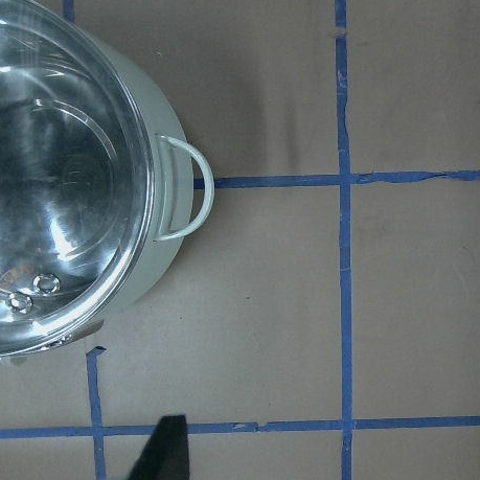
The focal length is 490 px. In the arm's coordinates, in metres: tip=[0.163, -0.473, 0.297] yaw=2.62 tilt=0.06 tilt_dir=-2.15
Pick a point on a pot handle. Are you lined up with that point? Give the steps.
Pot handle: at (208, 189)
Where the gripper would land: (308, 292)
Offset right in the image ≈ -0.069 m
Offset up in the image ≈ 0.091 m
Image right, in the arm's axes = (cos(yaw), sin(yaw)) = (cos(2.62), sin(2.62)) = (-0.867, 0.498)
Image up, in the arm's axes = (-sin(yaw), cos(yaw)) = (-0.498, -0.867)
Move = offset right × image right + offset up × image up = -0.069 × (-0.867, 0.498) + 0.091 × (-0.498, -0.867) = (0.015, -0.113) m
Target = tip + move = (0.163, -0.473) + (0.015, -0.113) = (0.178, -0.586) m
Length of the move = √(0.015² + (-0.113)²) = 0.114 m
Lined up (within 0.02 m)? 0.114 ≥ 0.02, so no
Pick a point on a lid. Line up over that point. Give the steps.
Lid: at (54, 174)
Where the gripper would land: (308, 292)
Offset right in the image ≈ -0.214 m
Offset up in the image ≈ 0.112 m
Image right, in the arm's axes = (cos(yaw), sin(yaw)) = (cos(2.62), sin(2.62)) = (-0.867, 0.498)
Image up, in the arm's axes = (-sin(yaw), cos(yaw)) = (-0.498, -0.867)
Move = offset right × image right + offset up × image up = -0.214 × (-0.867, 0.498) + 0.112 × (-0.498, -0.867) = (0.130, -0.204) m
Target = tip + move = (0.163, -0.473) + (0.130, -0.204) = (0.293, -0.677) m
Length of the move = √(0.130² + (-0.204)²) = 0.242 m
Lined up already (within 0.02 m)? 0.242 ≥ 0.02, so no
